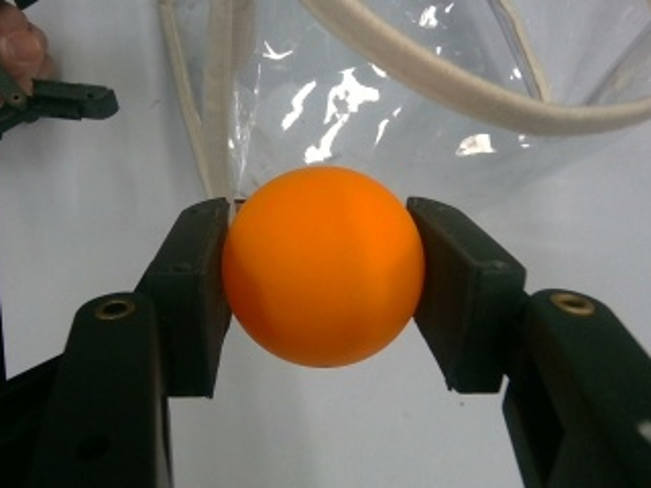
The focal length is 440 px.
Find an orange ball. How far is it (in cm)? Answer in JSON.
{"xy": [324, 259], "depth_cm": 8.6}
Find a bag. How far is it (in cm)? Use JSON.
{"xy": [450, 96], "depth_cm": 9.2}
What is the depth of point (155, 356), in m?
0.064
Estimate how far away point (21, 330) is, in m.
0.296
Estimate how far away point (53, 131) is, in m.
0.327
